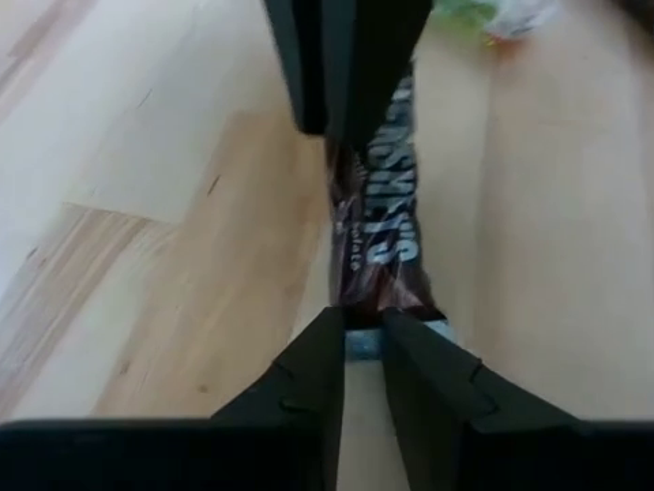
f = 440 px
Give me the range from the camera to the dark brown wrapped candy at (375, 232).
0.111 m
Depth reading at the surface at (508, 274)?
0.120 m
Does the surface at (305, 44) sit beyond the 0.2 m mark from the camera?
no
